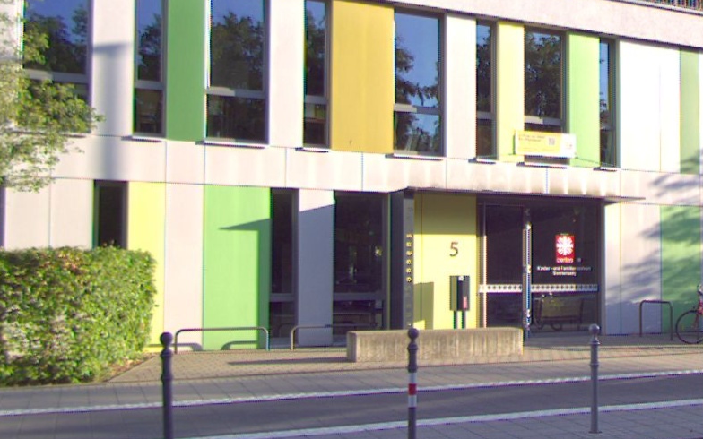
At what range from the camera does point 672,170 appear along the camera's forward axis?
20180 mm

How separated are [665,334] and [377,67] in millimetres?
7944

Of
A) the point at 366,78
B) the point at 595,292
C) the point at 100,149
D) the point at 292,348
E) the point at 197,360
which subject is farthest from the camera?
the point at 595,292

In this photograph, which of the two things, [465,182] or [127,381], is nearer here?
[127,381]

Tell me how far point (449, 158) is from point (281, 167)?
3494 mm

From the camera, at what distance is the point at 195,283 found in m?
17.1

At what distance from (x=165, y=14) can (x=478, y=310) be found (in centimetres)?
819

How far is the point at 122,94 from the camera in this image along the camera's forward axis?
667 inches

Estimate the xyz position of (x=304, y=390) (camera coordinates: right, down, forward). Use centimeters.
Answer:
(-52, 196, 1085)

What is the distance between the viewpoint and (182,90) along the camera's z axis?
17224mm

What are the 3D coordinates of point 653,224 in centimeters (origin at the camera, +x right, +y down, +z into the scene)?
(706, 10, 1994)

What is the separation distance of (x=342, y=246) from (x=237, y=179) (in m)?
25.1

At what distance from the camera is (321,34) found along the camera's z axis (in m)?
18.2

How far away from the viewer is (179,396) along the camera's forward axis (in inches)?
424

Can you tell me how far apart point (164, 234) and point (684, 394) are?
33.4 ft

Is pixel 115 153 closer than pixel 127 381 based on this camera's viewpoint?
No

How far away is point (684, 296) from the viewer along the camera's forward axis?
2006cm

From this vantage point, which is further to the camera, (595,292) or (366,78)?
(595,292)

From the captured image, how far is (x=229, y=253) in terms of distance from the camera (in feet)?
56.8

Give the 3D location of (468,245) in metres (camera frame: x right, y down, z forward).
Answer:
(2.47, 0.51, 18.62)

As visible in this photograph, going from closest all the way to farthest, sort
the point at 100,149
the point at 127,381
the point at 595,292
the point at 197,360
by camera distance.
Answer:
the point at 127,381 < the point at 197,360 < the point at 100,149 < the point at 595,292

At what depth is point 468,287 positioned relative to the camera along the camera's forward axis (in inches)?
732

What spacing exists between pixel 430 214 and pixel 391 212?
2.71 feet
